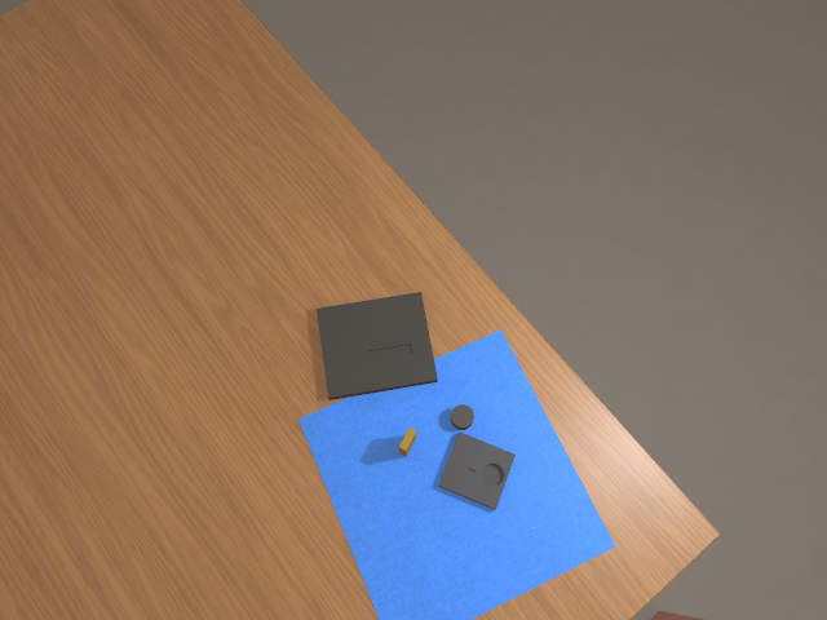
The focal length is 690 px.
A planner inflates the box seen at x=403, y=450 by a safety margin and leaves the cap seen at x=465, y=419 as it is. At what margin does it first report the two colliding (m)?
0.062
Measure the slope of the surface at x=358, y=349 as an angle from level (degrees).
0
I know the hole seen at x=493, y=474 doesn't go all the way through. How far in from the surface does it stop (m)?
0.009
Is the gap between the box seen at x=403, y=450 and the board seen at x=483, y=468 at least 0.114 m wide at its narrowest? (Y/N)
N
